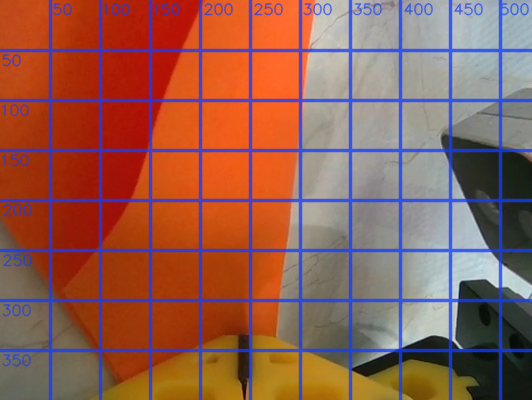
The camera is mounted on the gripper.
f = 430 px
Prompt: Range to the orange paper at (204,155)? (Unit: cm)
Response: 7.0 centimetres

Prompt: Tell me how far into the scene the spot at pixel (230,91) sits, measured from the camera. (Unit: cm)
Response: 7.0 centimetres

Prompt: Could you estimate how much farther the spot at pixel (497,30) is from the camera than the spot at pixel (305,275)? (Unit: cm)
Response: 7.0 centimetres

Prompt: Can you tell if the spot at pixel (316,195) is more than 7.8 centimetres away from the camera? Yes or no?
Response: yes

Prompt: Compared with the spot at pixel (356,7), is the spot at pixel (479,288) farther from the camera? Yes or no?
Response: yes

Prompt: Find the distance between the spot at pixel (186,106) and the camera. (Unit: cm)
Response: 6.5 centimetres

